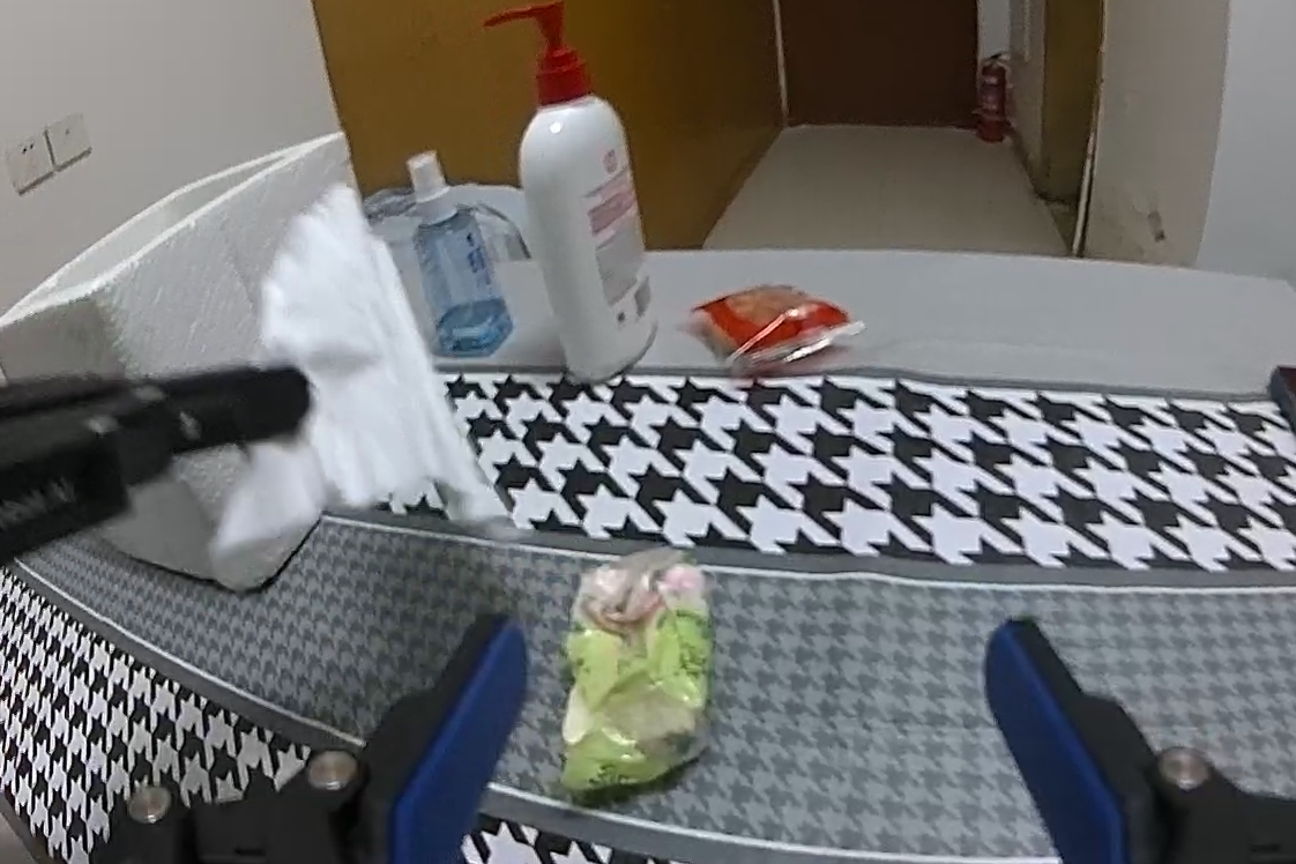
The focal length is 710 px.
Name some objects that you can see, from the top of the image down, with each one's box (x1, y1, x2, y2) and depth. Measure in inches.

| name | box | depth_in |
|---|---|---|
| white pump bottle | [486, 1, 656, 381] | 12.8 |
| red fire extinguisher | [976, 54, 1011, 143] | 122.6 |
| clear blue bottle | [409, 152, 514, 358] | 15.9 |
| red snack packet | [694, 285, 864, 374] | 14.1 |
| green snack packet | [563, 551, 713, 797] | 8.2 |

